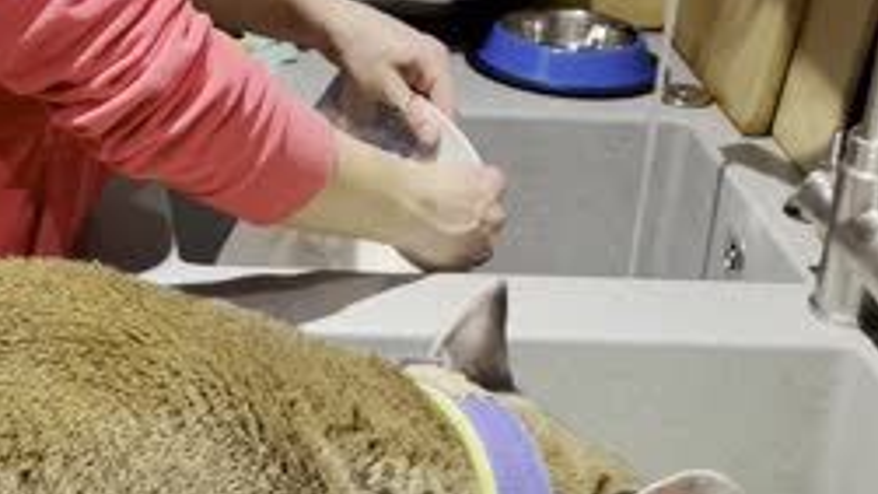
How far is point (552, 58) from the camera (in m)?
1.398
